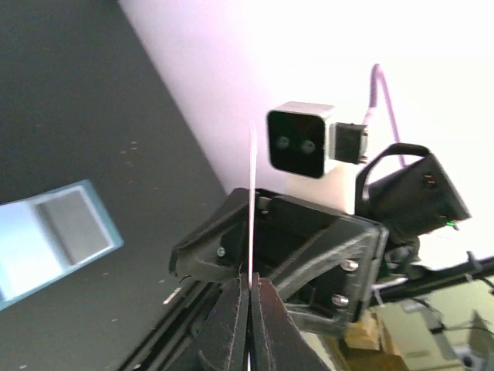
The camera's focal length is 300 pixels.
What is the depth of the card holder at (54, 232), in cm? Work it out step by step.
Actual size ≈ 10.1 cm
Opposite edges: (21, 200), (62, 276)
Size in the image = √((62 − 21)² + (276 − 200)²) = 86 px
Distance = focal length × actual size / size in the image = 300 × 10.1 / 86 = 35.2 cm
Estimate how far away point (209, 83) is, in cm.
78.0
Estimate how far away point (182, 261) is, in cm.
16.1
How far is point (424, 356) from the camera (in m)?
2.622
